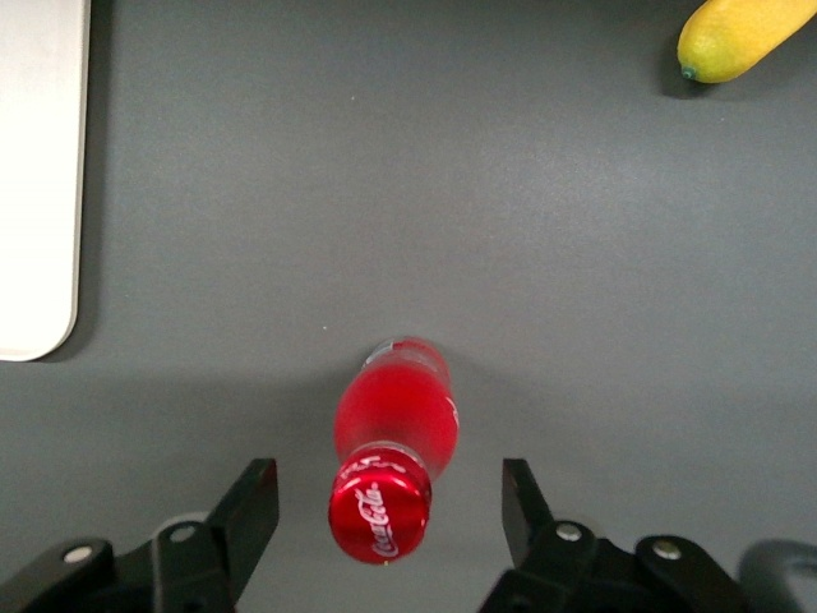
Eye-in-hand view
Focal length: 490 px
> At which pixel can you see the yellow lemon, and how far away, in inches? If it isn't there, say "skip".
(747, 36), 10.2 inches
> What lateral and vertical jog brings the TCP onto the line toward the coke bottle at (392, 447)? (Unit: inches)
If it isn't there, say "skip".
0.2 inches right; 0.8 inches up
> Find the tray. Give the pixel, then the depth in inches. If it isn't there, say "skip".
(40, 179), 11.8 inches
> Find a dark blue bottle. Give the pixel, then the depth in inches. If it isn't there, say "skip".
skip
